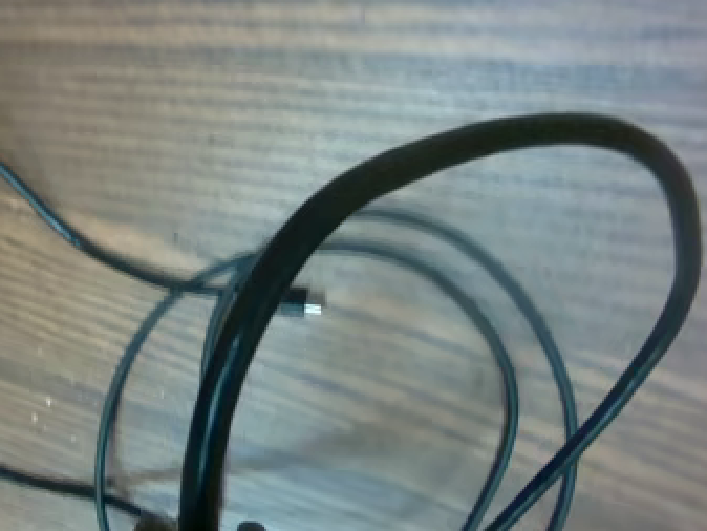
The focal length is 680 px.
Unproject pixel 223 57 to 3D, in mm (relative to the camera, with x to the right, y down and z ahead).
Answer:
(-52, -83, 272)

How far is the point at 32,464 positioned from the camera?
0.926ft

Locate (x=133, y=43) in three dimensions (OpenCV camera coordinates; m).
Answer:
(-0.091, -0.092, 0.274)

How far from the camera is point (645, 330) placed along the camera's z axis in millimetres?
270

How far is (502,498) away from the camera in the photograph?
0.27 meters

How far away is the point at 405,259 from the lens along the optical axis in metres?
0.27

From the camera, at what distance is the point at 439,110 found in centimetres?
27.0

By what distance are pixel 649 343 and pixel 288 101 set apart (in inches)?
6.35

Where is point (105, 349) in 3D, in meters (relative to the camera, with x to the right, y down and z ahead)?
(-0.106, 0.036, 0.279)

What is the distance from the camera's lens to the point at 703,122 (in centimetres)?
26.6

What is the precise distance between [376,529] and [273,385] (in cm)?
7.2

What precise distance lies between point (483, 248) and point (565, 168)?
0.04 metres

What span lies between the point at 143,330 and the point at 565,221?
17.0cm

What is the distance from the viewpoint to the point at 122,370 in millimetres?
277

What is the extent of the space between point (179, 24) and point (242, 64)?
31 millimetres

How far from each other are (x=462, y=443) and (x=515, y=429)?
2.0 cm

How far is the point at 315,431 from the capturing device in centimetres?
27.6

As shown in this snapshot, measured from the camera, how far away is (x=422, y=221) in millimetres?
271
